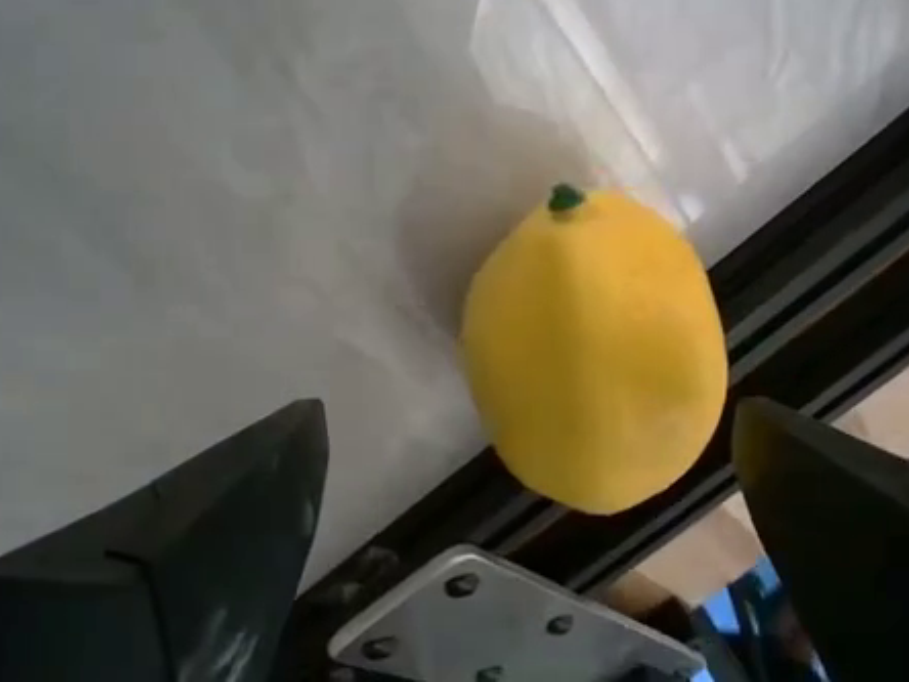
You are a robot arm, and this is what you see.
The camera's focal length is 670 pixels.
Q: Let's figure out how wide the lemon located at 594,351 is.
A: about 0.049 meters
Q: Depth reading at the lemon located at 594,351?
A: about 0.101 meters
